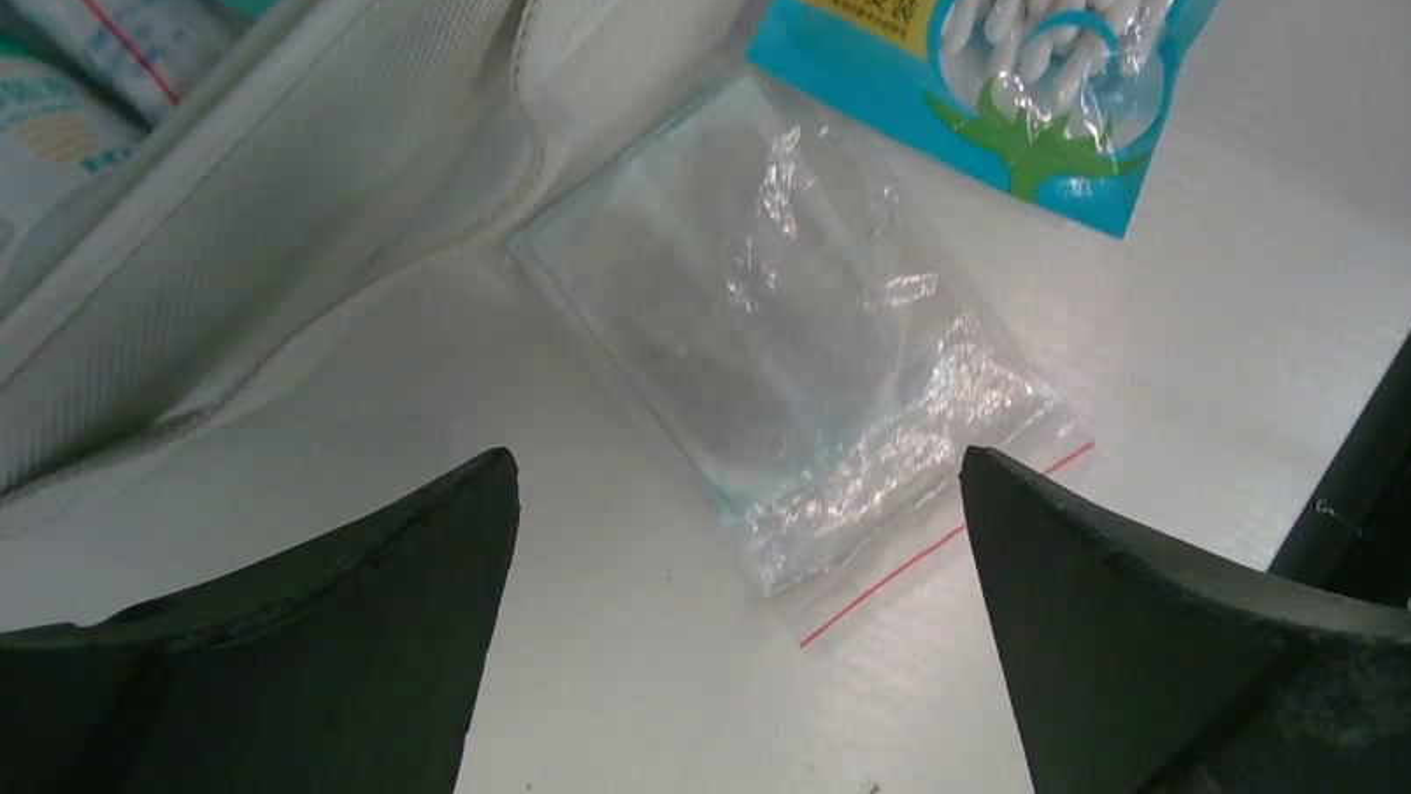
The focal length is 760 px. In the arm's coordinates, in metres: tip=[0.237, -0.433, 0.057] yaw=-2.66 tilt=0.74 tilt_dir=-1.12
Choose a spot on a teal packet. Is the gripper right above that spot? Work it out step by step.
Teal packet: pixel (999, 55)
Spot straight below the gripper: (737, 424)
Gap right in the image ≈ 0.058 m
Gap up in the image ≈ 0.085 m
Image right, in the arm's axes = (cos(yaw), sin(yaw)) = (cos(-2.66), sin(-2.66)) = (-0.886, -0.463)
Image up, in the arm's axes = (-sin(yaw), cos(yaw)) = (0.463, -0.886)
Move = gap right × image right + gap up × image up = 0.058 × (-0.886, -0.463) + 0.085 × (0.463, -0.886) = (-0.012, -0.102) m
Goal = tip + move = (0.237, -0.433) + (-0.012, -0.102) = (0.225, -0.535) m
Length of the move = √((-0.012)² + (-0.102)²) = 0.103 m
Lined up (within 0.02 m)? 0.103 ≥ 0.02, so no
